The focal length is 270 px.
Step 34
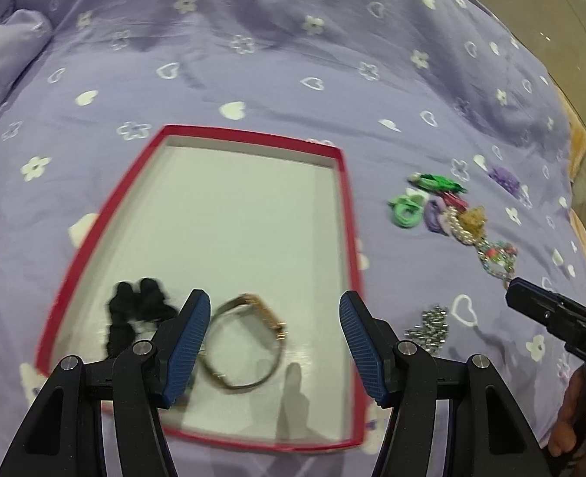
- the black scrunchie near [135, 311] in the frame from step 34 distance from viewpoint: 153 mm.
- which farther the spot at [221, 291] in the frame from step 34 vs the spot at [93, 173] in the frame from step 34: The spot at [93, 173] in the frame from step 34.
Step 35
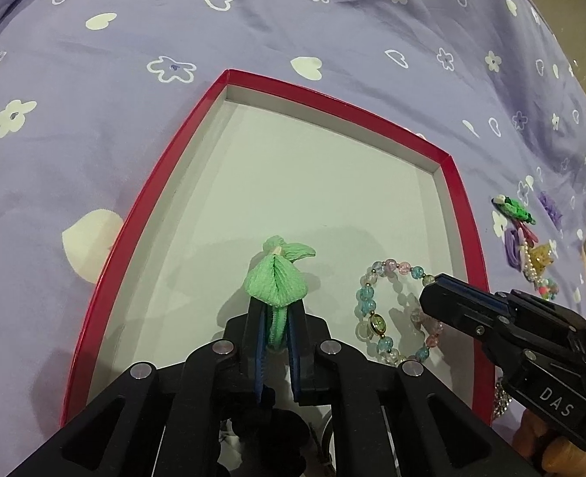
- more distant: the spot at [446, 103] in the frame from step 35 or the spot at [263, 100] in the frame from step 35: The spot at [446, 103] in the frame from step 35.
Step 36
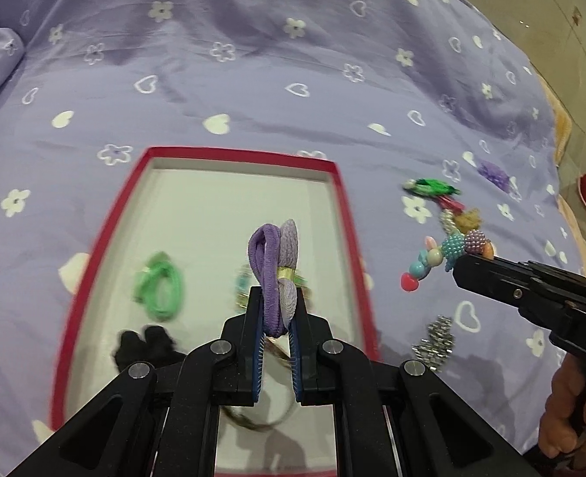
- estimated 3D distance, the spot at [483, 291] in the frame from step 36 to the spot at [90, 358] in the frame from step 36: 255 mm.
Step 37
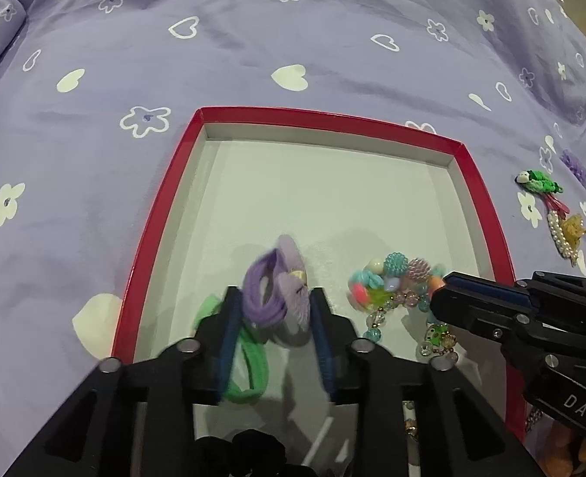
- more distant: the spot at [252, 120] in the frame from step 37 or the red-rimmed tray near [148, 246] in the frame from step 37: The spot at [252, 120] in the frame from step 37.
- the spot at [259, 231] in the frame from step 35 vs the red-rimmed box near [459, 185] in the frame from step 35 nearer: The spot at [259, 231] in the frame from step 35.
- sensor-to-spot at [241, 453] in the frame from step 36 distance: 129 mm.
